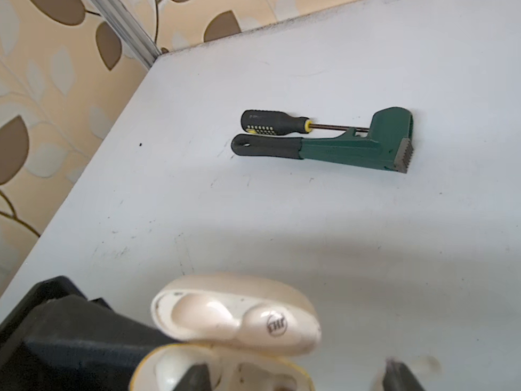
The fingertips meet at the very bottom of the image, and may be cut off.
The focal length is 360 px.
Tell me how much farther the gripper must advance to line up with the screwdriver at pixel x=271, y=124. Roughly 34.7 centimetres.
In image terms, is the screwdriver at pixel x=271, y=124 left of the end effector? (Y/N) Y
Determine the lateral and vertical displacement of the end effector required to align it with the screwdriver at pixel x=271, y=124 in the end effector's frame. Left 2.8 centimetres and down 4.4 centimetres.
